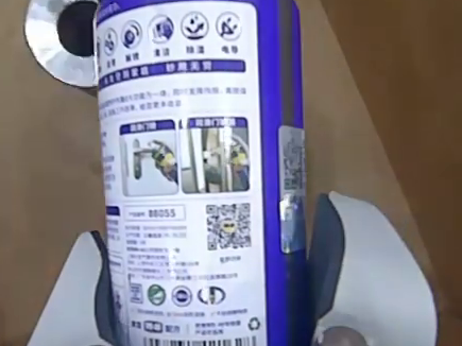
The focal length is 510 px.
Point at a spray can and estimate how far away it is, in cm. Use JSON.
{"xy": [199, 108], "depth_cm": 9.5}
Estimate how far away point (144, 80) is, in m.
0.10
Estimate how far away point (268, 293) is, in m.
0.10
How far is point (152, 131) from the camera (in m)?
0.10
